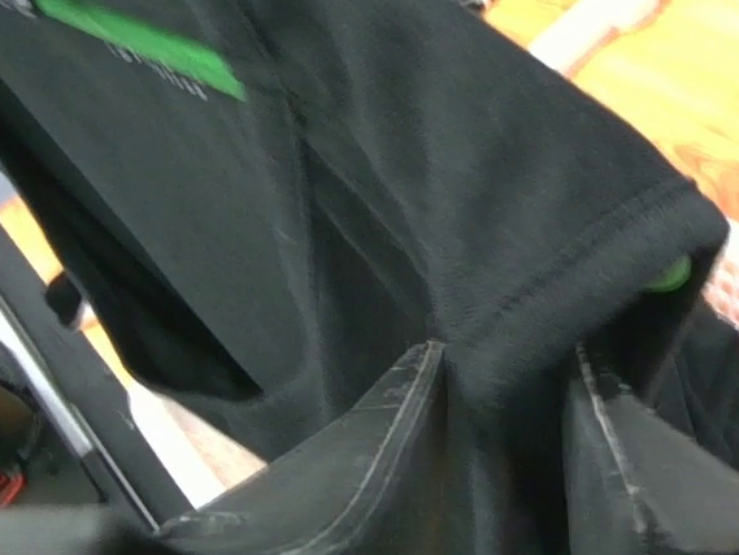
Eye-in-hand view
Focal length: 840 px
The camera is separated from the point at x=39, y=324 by 69.1 centimetres.
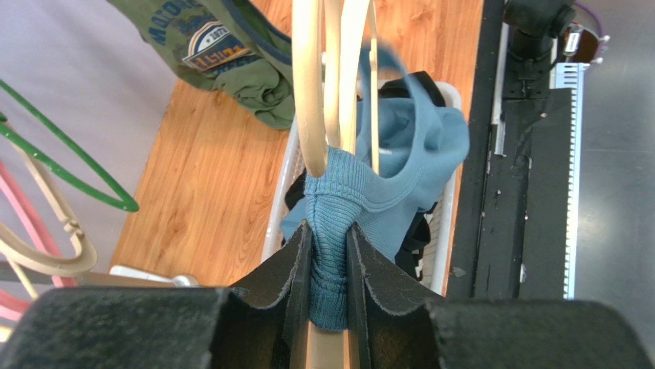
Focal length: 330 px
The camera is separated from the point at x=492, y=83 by 59.6 centimetres.
